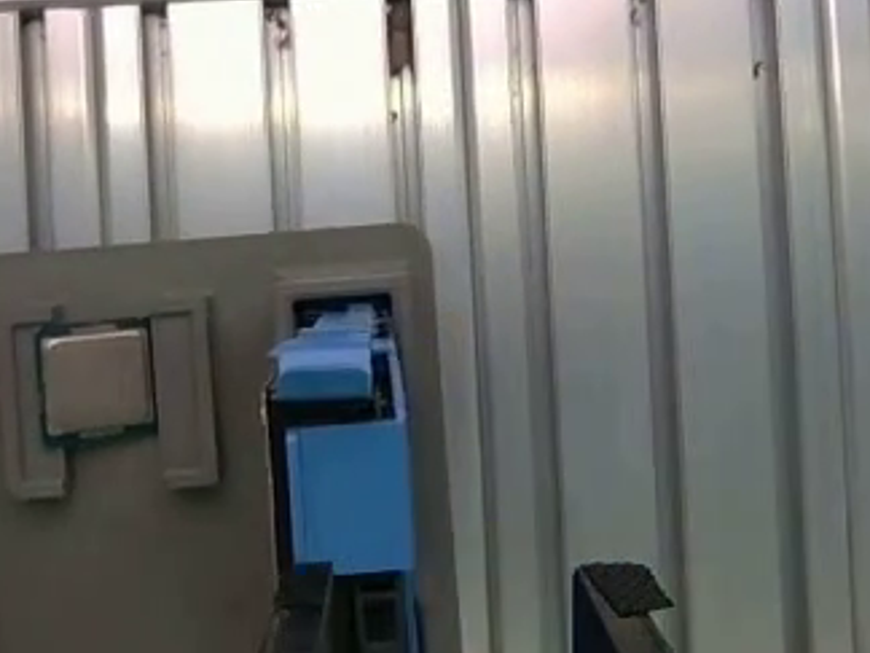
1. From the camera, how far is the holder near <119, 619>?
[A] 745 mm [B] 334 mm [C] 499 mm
B
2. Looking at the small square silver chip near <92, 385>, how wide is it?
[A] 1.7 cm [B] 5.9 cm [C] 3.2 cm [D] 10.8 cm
C
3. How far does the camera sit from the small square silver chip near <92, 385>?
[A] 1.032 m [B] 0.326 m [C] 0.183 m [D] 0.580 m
B
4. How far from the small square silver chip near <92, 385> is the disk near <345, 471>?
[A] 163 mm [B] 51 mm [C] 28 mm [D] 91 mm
A
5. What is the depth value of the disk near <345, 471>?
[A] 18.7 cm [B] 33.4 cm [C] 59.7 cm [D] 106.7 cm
A
